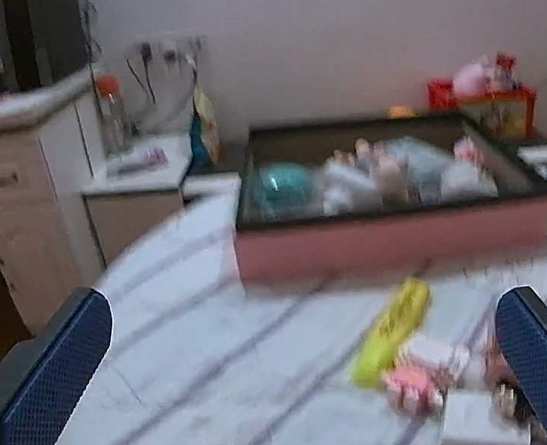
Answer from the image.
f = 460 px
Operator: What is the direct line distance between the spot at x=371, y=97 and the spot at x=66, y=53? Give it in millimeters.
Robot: Approximately 1003 mm.
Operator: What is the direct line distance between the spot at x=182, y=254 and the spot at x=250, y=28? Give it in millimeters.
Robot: Approximately 1167 mm.
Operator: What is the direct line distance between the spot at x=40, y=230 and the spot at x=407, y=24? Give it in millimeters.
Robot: Approximately 1288 mm.
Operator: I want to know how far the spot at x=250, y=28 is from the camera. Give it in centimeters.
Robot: It's roughly 139.6 cm from the lens.
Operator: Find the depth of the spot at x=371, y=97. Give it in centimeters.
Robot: I'd estimate 150.3 cm.
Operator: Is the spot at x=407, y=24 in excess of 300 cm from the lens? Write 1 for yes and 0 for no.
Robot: 0
